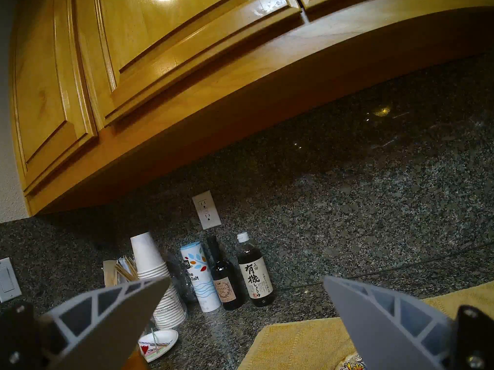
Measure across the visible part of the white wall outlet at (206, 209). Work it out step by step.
True size ≈ 11.1 cm
Edge pixels: (200, 193), (212, 226)
Size in pixels = √((212 - 200)² + (226 - 193)²) = 35 px
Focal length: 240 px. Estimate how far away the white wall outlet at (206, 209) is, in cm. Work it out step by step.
Distance from the camera = focal length × true size / size in pixels = 240 × 11.1 / 35 = 76.1 cm
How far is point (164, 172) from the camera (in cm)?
73.9
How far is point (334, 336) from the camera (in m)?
0.404
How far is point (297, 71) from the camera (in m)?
0.360
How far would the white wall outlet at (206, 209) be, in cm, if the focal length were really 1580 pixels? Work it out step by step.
Distance from the camera = focal length × true size / size in pixels = 1580 × 11.1 / 35 = 501.1 cm
